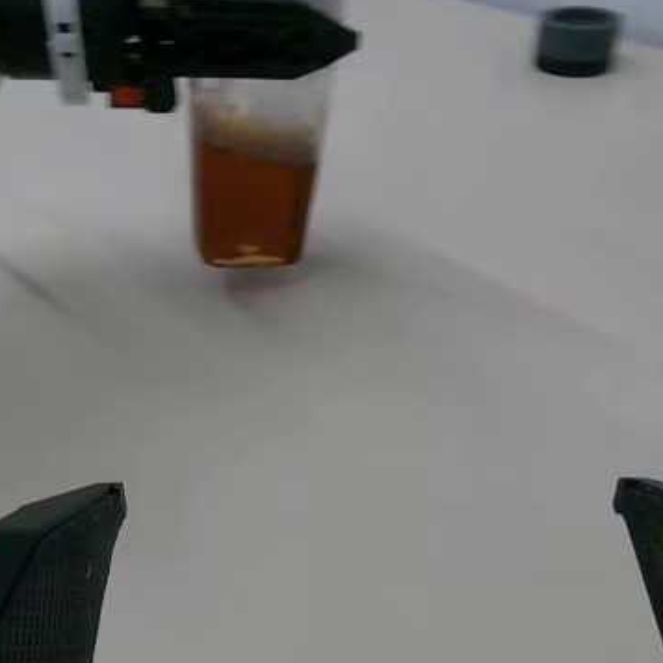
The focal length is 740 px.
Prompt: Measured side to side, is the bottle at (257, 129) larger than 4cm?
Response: yes

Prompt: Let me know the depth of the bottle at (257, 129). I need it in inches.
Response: About 12.1in from the camera.

